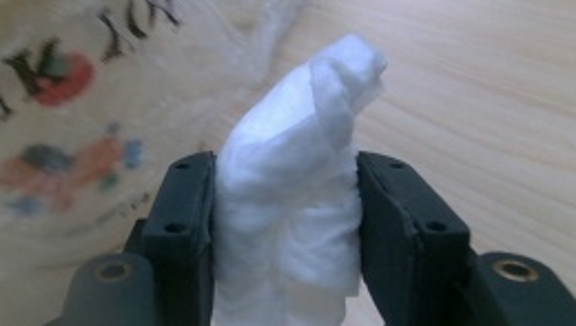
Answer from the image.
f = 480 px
Find the crumpled white tissue. Give the pixel, then the depth in mm. Return JSON.
Answer: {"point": [291, 218], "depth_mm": 95}
